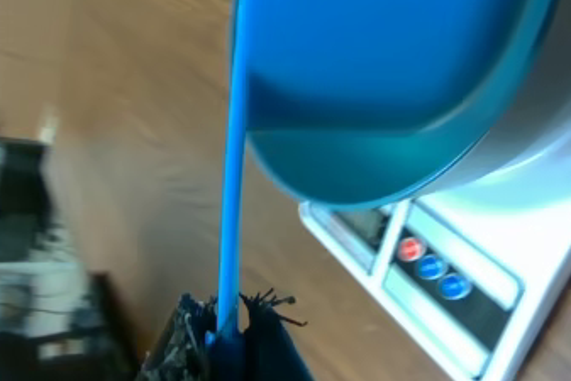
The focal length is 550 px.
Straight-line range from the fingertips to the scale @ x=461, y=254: 17.9 centimetres.
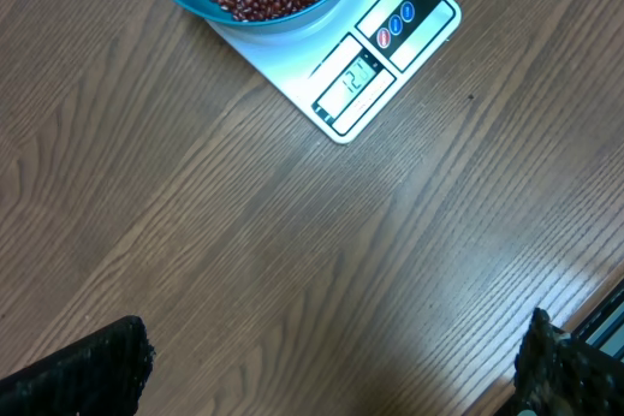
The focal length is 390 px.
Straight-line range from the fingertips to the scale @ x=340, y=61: 27.6 centimetres.
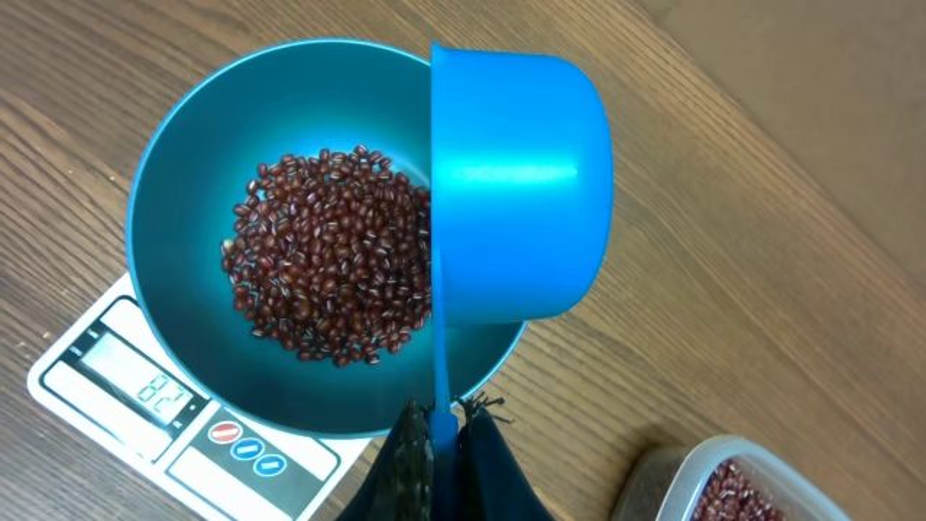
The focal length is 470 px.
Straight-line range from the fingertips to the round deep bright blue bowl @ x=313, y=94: 18.9 centimetres.
